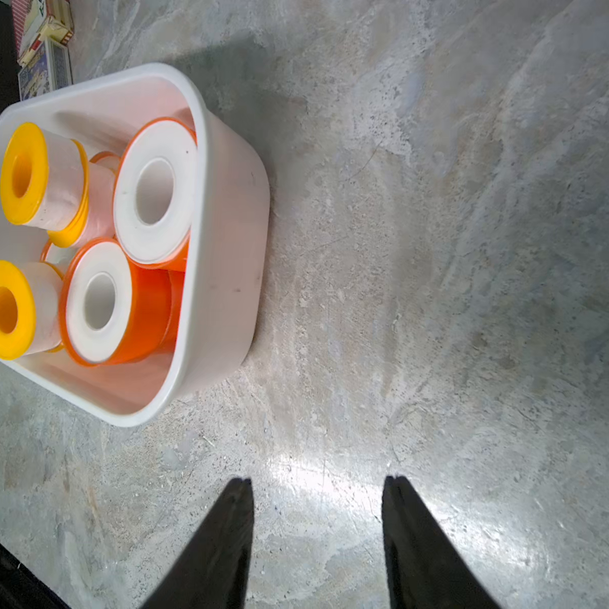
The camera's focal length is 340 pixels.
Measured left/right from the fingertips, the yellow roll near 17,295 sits 7.4 inches left.
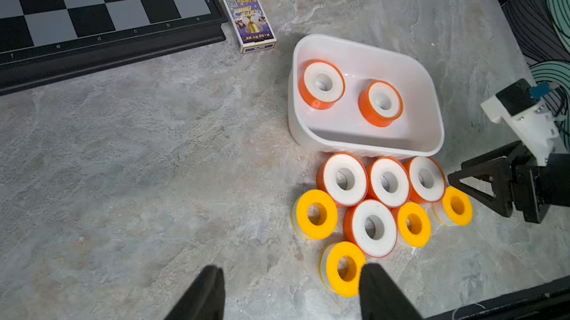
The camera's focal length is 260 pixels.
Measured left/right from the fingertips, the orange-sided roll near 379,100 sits 6.0 inches right.
